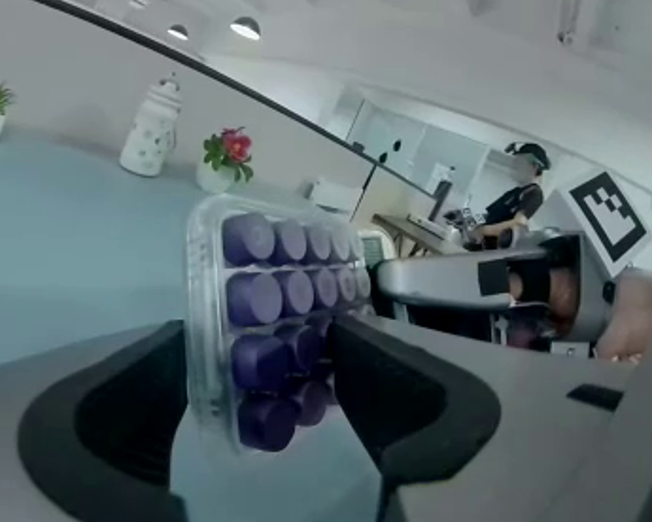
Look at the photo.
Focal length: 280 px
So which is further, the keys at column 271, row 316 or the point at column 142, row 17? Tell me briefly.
The point at column 142, row 17 is farther.
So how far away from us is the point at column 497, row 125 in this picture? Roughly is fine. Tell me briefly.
About 303 centimeters.
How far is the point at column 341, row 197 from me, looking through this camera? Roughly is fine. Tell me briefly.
121 centimeters or so.
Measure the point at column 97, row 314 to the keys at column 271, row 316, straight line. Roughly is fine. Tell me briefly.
Just about 17 centimeters.
